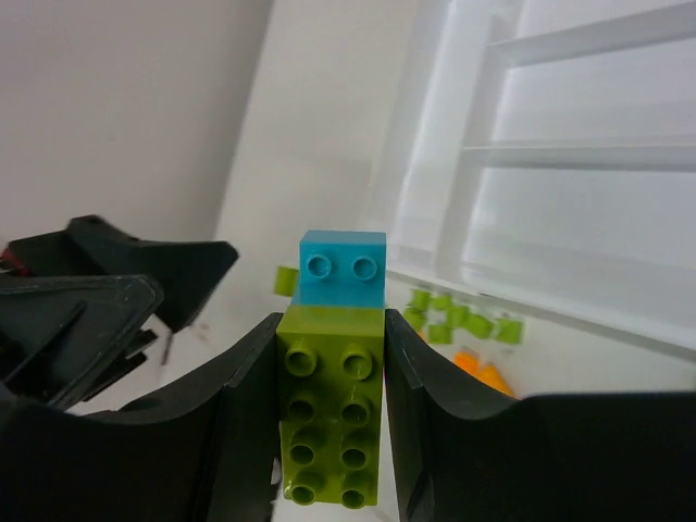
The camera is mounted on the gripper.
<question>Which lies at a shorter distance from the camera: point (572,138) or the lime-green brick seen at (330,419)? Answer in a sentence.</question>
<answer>Of point (572,138) and the lime-green brick seen at (330,419), the one in front from the camera's view is the lime-green brick seen at (330,419).</answer>
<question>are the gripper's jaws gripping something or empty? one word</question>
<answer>gripping</answer>
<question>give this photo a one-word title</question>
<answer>bricks</answer>
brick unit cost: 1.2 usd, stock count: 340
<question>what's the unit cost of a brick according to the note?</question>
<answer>1.2 usd</answer>
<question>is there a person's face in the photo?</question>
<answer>no, there isn't one</answer>
